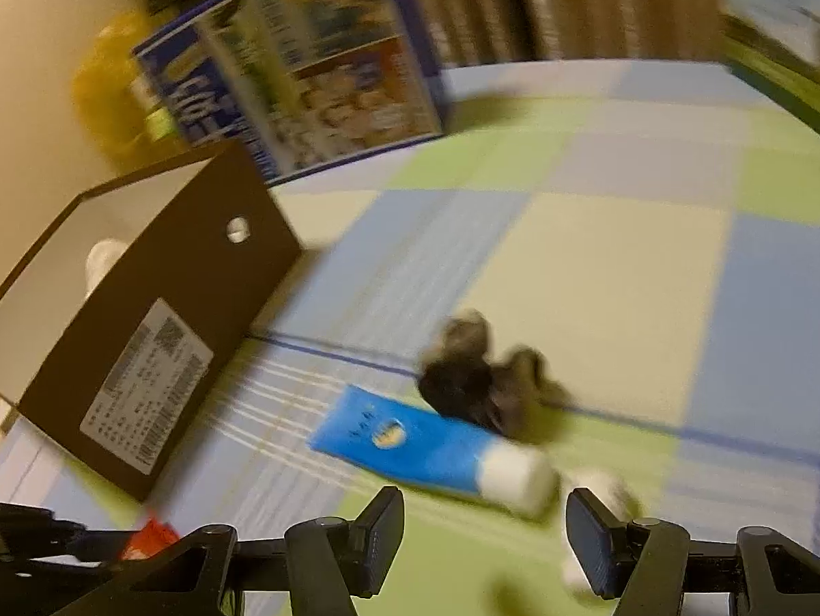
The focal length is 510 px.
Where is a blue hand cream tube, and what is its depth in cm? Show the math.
Pixel: (403, 442)
Edge pixels: (426, 488), (448, 418)
Span in pixels = √((448 − 426)² + (488 − 418)²) = 73 px
Actual span ≈ 3.6 cm
Distance from the camera = focal length × actual span / span in pixels = 510 × 3.6 / 73 = 25.2 cm
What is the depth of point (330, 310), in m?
0.35
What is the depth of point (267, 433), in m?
0.29
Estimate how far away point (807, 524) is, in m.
0.18
